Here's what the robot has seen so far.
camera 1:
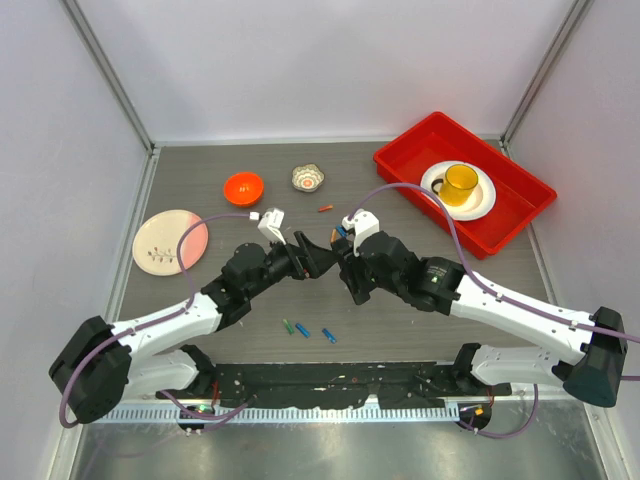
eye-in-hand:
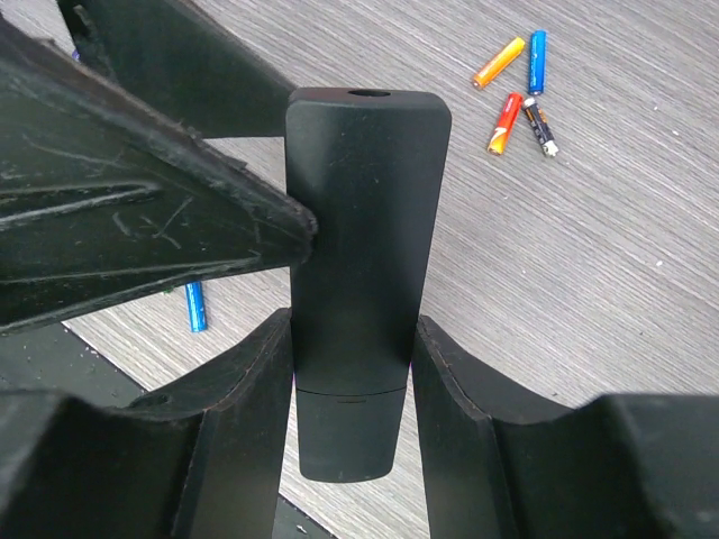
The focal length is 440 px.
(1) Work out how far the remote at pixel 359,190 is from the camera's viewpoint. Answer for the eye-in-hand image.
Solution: Estimated at 10.4 cm.
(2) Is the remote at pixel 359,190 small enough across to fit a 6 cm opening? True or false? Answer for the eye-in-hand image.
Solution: True.
